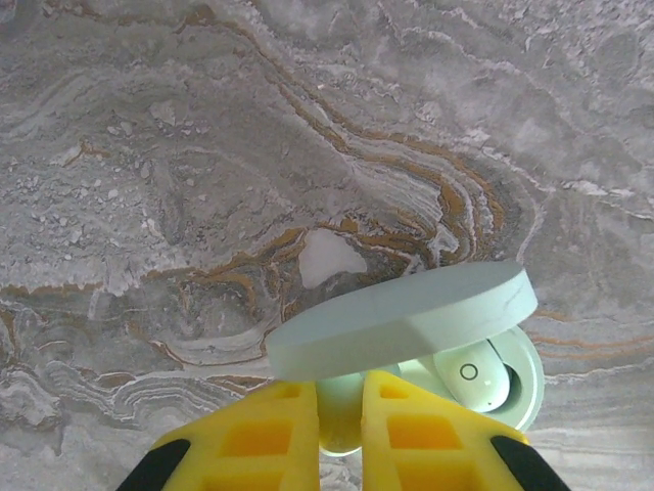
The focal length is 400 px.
From the mint charging case located at (409, 322) to the point at (450, 441) it is 2.0 cm.
The point at (576, 293) lies at a distance from the point at (206, 356) of about 11.8 cm.
The point at (229, 434) has a depth from the camera of 6.6 cm.
Comparing the point at (206, 356) and the point at (404, 387), the smaller distance from the camera belongs to the point at (404, 387).
